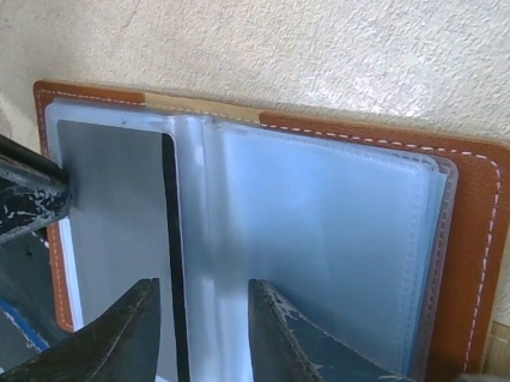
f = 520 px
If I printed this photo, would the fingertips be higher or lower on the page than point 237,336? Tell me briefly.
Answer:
The fingertips are higher in the photo.
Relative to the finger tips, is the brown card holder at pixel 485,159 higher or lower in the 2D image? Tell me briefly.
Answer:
In the 2D image, the brown card holder at pixel 485,159 appears higher than the finger tips.
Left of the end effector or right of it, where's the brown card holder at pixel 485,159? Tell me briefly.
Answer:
Relative to the gripper, the brown card holder at pixel 485,159 is on the right.
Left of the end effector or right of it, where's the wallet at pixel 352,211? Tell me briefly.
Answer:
Relative to the gripper, the wallet at pixel 352,211 is on the right.
